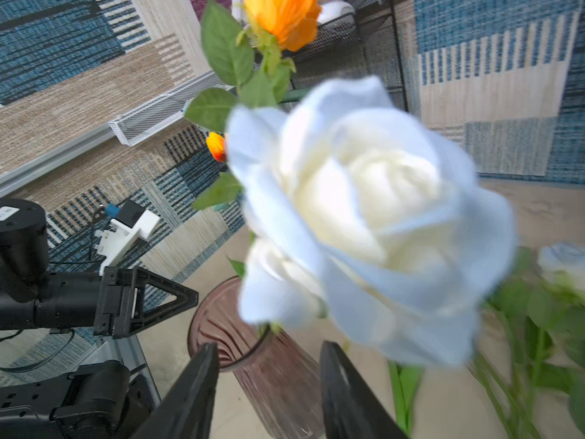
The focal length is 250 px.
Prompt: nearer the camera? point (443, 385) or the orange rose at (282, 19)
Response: the orange rose at (282, 19)

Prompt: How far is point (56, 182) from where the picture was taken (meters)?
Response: about 0.488 meters

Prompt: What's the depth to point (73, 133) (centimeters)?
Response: about 49.2 centimeters

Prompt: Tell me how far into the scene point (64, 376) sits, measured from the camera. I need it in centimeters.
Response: about 32.8 centimeters

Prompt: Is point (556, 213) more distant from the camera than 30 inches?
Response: no

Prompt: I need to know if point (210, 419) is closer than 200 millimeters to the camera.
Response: yes

